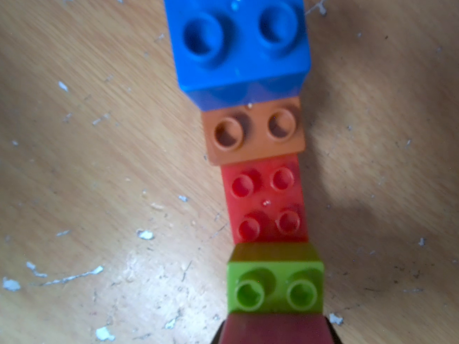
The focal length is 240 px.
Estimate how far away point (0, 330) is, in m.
0.117
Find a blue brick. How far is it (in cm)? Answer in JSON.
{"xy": [228, 45], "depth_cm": 6.5}
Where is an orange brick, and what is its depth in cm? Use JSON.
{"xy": [259, 132], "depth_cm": 8.4}
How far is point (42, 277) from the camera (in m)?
0.116
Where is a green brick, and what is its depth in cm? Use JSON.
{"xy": [275, 272], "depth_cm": 7.7}
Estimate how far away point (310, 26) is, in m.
0.109
